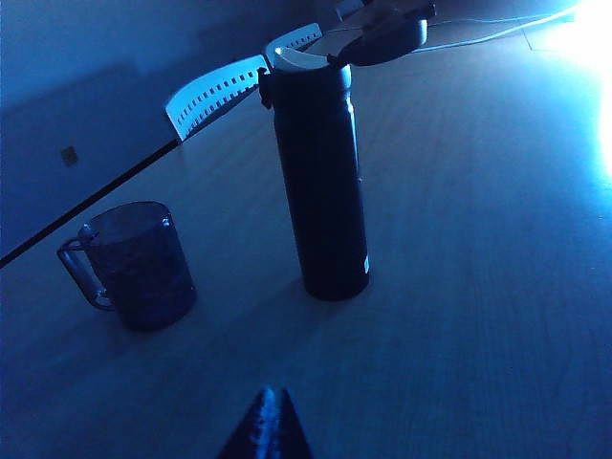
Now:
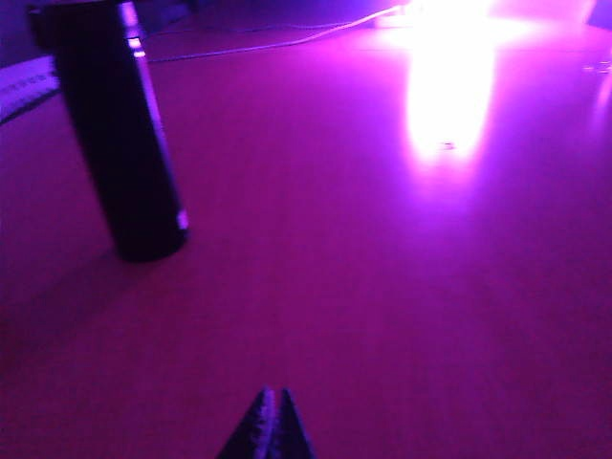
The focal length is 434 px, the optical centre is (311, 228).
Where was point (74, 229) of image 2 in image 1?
[266, 251]
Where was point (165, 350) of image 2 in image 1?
[352, 408]
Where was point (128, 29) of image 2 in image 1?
[346, 91]
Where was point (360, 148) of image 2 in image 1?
[559, 187]
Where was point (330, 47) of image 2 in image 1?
[518, 47]
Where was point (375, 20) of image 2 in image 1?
[573, 12]
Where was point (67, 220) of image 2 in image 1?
[260, 240]
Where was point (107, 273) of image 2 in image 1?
[296, 306]
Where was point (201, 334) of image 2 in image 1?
[386, 398]
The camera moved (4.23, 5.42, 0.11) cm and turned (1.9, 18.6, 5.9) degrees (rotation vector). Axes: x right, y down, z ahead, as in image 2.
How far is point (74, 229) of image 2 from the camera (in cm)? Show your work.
Match in image 1: (266, 251)
Lens distortion: small
With the camera's turn undone = (266, 251) rotated by (-1.9, -18.6, -5.9) degrees = (117, 281)
Parallax in y = 281 - 229 = 52 px
Pixels from centre = 281 - 228 = 53 px
Depth = (focal length * move down - pixels from centre * move ahead) / parallax = (434 * 5.42 - 53 * 0.11) / 52 = (2352.28 - 5.83) / 52 = 2346.45 / 52 = 45.1 cm
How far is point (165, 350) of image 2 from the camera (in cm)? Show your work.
Match in image 1: (352, 408)
Lens distortion: small
With the camera's turn undone = (352, 408) rotated by (-1.9, -18.6, -5.9) degrees = (229, 430)
Parallax in y = 430 - 350 = 80 px
Pixels from centre = 430 - 228 = 202 px
Depth = (focal length * move down - pixels from centre * move ahead) / parallax = (434 * 5.42 - 202 * 0.11) / 80 = (2352.28 - 22.22) / 80 = 2330.06 / 80 = 29.1 cm
